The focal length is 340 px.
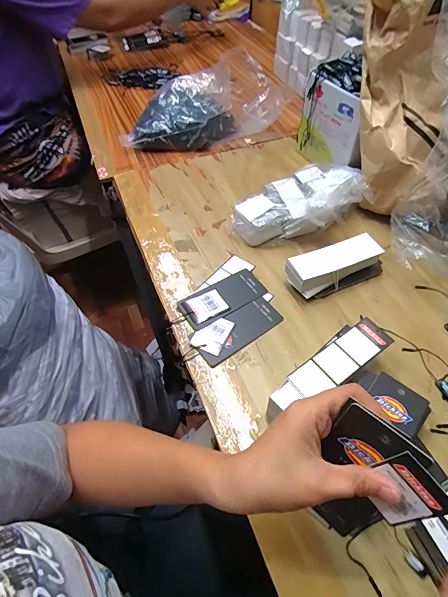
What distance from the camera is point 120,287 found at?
1.746 metres

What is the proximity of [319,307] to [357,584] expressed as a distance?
26.9 cm

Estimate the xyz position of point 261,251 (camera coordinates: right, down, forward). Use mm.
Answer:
(54, -67, 492)

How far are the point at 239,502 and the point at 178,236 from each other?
36.8 cm

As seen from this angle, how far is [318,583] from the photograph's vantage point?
26.8 centimetres

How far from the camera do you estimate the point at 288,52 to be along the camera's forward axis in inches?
31.23

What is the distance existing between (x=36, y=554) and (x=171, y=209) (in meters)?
0.442

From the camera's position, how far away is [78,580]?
236 millimetres

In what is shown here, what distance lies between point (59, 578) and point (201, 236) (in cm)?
39.8

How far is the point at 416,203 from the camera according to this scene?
457mm

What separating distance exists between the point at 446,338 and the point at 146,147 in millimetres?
591

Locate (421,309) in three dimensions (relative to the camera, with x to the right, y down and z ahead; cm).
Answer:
(24.9, 1.4, 43.3)

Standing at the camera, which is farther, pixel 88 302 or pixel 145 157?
pixel 88 302

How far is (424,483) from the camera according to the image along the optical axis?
194mm

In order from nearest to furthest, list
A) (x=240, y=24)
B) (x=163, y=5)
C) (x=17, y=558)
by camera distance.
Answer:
1. (x=17, y=558)
2. (x=163, y=5)
3. (x=240, y=24)

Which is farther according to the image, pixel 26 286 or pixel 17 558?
pixel 26 286

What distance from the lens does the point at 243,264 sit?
47.3cm

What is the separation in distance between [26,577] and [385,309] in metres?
0.421

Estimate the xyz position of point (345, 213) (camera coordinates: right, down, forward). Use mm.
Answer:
(185, -130, 523)

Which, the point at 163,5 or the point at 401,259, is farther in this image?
the point at 163,5

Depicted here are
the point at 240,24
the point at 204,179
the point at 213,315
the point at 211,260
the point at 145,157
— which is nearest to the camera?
the point at 213,315

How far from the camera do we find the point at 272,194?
0.491 metres

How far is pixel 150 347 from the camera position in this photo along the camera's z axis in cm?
136.5
